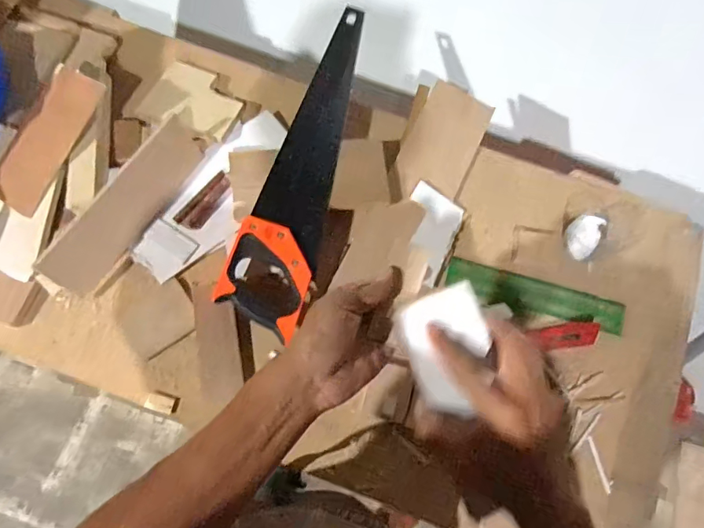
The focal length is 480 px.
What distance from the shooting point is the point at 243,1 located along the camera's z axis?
102.7 cm

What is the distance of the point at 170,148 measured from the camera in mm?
637

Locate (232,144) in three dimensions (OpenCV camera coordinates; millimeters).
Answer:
(-171, -170, 686)

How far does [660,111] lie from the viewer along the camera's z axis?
3.180 ft

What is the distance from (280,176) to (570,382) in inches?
18.71

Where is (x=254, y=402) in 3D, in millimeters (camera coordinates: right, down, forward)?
(-73, 104, 360)

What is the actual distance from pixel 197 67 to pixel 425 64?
0.503 meters

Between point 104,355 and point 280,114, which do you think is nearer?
point 104,355

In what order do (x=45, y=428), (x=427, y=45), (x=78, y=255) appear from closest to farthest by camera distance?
(x=78, y=255)
(x=427, y=45)
(x=45, y=428)

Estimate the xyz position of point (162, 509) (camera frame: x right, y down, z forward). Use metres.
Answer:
(-0.132, 0.170, 0.332)

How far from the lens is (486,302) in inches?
26.00

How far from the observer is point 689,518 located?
1311 mm

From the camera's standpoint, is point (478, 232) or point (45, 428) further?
point (45, 428)

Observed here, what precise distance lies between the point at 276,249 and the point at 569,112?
743 mm

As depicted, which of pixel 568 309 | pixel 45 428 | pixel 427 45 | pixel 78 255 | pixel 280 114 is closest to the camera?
pixel 78 255

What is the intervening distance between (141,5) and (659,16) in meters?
1.035

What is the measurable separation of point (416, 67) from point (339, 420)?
2.498 ft

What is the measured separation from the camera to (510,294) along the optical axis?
67.0 cm

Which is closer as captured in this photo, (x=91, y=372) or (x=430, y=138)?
(x=91, y=372)

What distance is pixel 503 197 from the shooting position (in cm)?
71.2

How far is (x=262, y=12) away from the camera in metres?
1.035

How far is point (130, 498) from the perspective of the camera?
334mm

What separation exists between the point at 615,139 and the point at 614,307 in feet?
1.668
